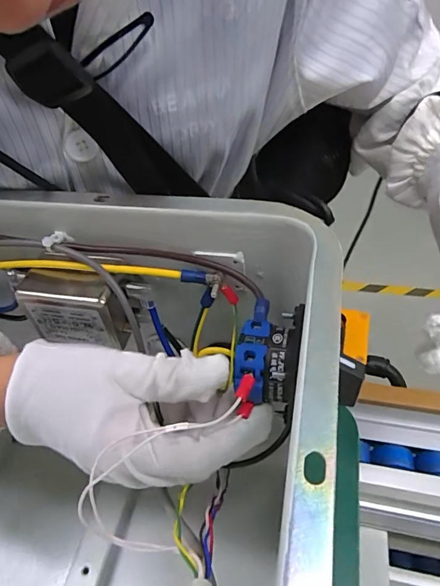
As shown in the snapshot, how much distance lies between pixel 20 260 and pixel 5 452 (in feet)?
0.633

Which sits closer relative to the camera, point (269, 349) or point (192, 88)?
point (269, 349)

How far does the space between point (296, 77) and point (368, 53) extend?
0.140 feet

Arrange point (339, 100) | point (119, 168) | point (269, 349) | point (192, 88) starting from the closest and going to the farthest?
point (269, 349), point (192, 88), point (119, 168), point (339, 100)

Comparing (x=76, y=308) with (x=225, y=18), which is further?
(x=76, y=308)

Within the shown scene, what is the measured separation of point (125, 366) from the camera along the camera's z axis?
0.215 m

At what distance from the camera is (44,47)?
189 millimetres

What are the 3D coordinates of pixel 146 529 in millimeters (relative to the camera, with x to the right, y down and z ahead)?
(-58, 186, 329)

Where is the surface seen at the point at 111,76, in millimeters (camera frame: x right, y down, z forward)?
(-58, -115, 223)

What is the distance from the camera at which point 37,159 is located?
0.813 feet

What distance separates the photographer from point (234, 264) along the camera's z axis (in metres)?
0.247

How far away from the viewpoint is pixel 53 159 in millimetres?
251

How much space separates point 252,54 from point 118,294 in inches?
6.07

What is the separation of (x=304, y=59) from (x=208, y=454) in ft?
0.748

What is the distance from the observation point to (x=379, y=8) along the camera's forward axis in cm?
24.1

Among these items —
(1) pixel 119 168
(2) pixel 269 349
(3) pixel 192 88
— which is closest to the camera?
(2) pixel 269 349

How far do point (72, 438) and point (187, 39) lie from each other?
0.695ft

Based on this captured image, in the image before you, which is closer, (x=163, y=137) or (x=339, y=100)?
(x=163, y=137)

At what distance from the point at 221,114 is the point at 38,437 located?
0.208 m

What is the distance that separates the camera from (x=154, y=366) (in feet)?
0.691

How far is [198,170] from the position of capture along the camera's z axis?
0.279 meters

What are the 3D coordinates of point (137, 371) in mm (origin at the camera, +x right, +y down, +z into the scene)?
(-42, 40, 212)

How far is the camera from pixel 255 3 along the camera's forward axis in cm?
21.3
